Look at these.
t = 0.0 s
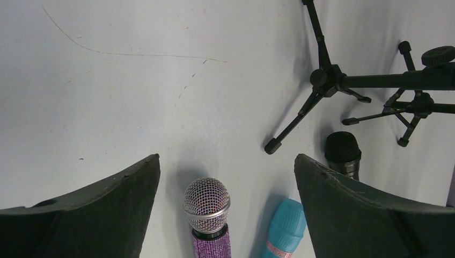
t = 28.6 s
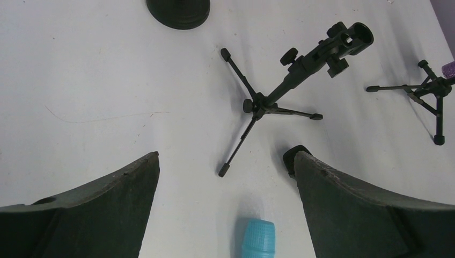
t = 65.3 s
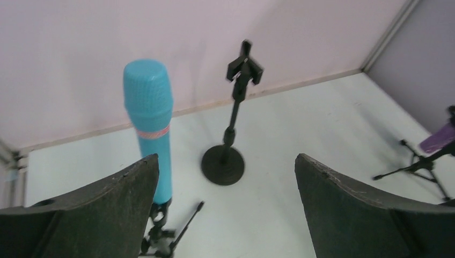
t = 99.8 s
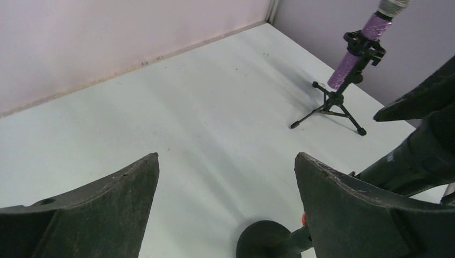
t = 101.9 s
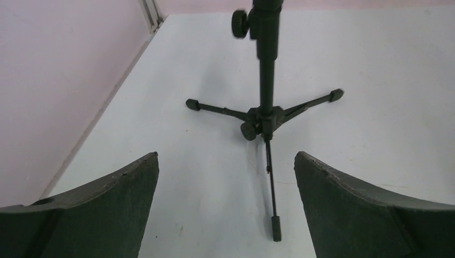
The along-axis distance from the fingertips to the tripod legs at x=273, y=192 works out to 0.020 metres.
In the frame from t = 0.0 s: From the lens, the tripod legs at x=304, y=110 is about 0.301 metres away.
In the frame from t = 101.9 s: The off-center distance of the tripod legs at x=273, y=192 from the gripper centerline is 0.046 metres right.
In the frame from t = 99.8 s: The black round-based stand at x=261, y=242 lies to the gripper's right.
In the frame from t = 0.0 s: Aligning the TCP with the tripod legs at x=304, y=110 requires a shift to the right.
